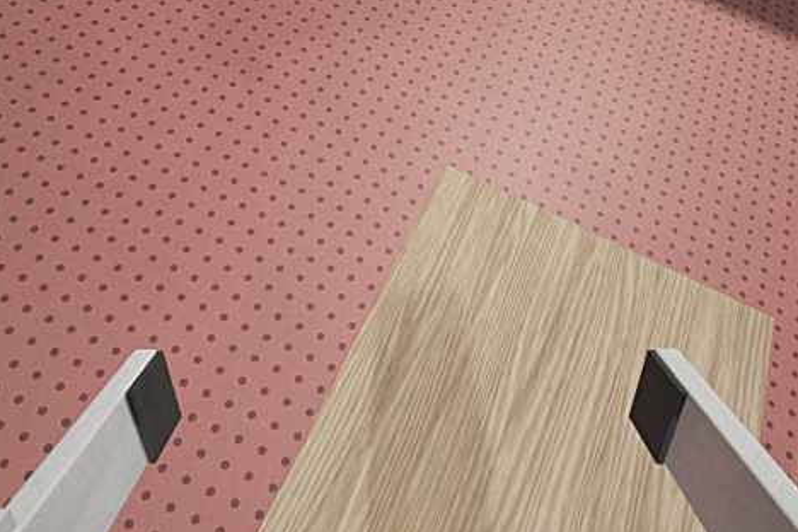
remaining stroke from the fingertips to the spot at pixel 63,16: 274 millimeters
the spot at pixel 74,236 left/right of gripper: left
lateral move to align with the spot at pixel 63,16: left: 226 millimeters
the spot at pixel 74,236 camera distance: 265 millimeters
